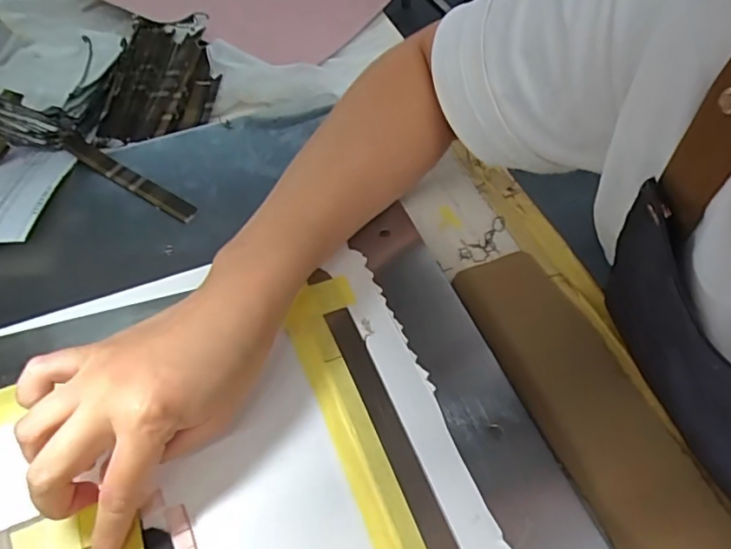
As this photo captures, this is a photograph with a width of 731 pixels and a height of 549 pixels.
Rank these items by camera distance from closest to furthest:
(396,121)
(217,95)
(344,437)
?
(344,437) → (396,121) → (217,95)

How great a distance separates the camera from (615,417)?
1.121ft

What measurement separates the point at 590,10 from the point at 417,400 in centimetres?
23.4

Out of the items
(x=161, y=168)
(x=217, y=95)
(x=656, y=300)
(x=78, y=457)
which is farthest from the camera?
(x=217, y=95)

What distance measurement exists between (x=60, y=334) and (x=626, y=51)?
369 mm

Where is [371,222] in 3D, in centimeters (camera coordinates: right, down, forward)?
(0.4, -3.7, 38.8)

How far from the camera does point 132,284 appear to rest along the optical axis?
14.64 inches

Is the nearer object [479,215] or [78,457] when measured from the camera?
[78,457]

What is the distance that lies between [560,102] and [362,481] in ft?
0.79

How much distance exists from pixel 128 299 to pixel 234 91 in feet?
0.71

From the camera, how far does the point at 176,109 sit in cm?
47.7

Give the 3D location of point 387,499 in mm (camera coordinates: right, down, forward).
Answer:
(12, 122, 294)

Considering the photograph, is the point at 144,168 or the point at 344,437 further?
the point at 144,168

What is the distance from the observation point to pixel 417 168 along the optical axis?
0.39 metres

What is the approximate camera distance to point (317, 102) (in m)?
0.49

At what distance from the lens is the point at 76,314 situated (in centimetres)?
35.9

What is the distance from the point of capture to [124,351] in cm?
27.3

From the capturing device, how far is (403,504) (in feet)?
0.96

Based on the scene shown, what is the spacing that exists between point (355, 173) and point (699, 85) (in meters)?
0.19

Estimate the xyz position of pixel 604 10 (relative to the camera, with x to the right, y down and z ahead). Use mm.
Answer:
(122, -134, 277)

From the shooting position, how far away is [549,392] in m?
0.35

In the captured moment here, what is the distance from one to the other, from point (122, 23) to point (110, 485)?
491mm

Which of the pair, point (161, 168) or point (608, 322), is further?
point (161, 168)
